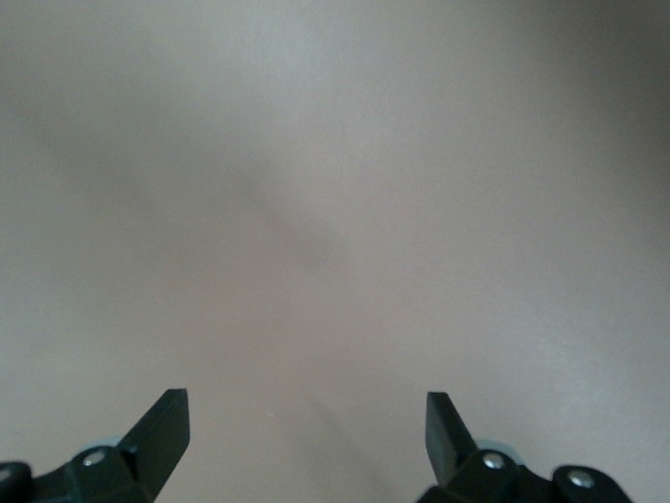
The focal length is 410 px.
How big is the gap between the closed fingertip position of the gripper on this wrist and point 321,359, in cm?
14.9

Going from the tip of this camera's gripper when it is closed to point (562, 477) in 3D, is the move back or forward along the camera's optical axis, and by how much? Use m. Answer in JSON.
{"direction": "back", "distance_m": 0.067}

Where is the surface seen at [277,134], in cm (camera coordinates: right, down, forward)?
(-4.5, -8.9, 30.5)

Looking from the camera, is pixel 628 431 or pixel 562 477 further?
pixel 628 431

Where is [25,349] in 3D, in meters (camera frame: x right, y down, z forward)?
(-0.267, 0.082, 0.343)

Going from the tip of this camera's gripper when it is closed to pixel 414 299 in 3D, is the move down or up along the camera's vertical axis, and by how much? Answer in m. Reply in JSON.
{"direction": "up", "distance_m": 0.026}

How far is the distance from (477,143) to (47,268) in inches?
14.10

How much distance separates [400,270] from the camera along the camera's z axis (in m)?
0.300

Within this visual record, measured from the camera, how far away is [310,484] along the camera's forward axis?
0.318 metres

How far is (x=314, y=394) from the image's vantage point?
0.314 metres

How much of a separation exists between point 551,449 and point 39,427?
41.7 cm

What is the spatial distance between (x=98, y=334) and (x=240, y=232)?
150 millimetres

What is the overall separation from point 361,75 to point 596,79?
0.162 m

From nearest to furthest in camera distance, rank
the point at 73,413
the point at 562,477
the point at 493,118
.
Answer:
the point at 562,477 → the point at 493,118 → the point at 73,413

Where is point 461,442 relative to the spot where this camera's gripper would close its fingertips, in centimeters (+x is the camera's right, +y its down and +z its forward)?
(4.6, -0.6, -4.9)

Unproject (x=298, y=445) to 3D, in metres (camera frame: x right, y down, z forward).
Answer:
(-0.031, 0.152, 0.318)

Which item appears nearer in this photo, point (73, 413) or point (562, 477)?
point (562, 477)

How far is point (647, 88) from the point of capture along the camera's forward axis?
27.2 centimetres

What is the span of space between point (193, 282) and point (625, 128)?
33.3 centimetres

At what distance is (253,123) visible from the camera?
30.7cm

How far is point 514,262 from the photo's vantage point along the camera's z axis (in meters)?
0.290

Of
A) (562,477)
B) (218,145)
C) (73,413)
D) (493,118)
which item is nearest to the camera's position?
(562,477)

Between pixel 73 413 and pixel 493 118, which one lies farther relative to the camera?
pixel 73 413

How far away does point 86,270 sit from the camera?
13.06 inches

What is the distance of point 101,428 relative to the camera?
0.339 m

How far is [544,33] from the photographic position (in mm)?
278

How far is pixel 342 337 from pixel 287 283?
0.194 feet
